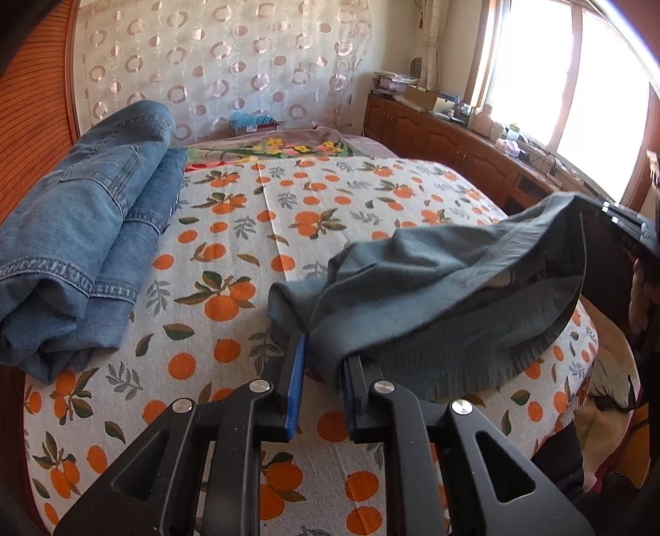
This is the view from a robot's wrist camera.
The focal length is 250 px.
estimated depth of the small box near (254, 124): 56.4 inches
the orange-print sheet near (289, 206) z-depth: 9.7 inches
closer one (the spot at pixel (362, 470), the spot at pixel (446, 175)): the spot at pixel (362, 470)
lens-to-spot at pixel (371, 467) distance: 4.1 inches
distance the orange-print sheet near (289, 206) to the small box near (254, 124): 62.1 inches
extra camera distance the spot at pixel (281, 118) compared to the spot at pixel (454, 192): 47.8 inches
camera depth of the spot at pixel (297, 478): 3.8 inches
